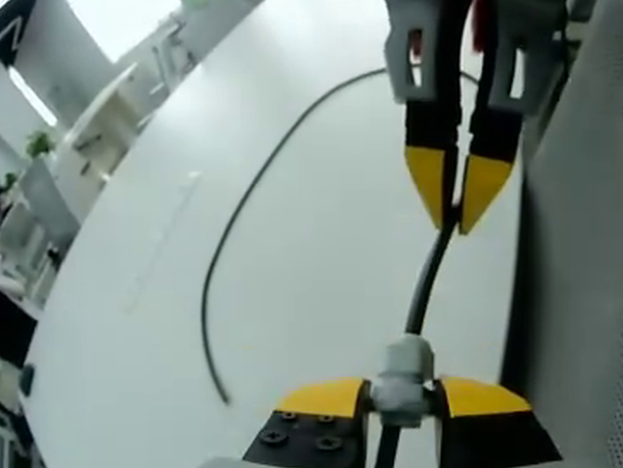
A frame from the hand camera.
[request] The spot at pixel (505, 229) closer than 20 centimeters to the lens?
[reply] no
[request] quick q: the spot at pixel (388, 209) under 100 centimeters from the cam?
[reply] yes
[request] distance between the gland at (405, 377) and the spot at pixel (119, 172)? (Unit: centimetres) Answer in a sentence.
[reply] The actual distance between the gland at (405, 377) and the spot at pixel (119, 172) is close to 117.4 centimeters.
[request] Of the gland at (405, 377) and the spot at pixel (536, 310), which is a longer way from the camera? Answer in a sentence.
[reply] Given the gland at (405, 377) and the spot at pixel (536, 310), the farther one from the lens is the spot at pixel (536, 310).
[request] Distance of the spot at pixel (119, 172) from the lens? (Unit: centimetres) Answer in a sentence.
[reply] The spot at pixel (119, 172) lies at roughly 105.6 centimeters from the camera.
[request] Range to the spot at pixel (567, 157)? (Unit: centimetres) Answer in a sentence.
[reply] The photo places the spot at pixel (567, 157) at a depth of 23.3 centimeters.
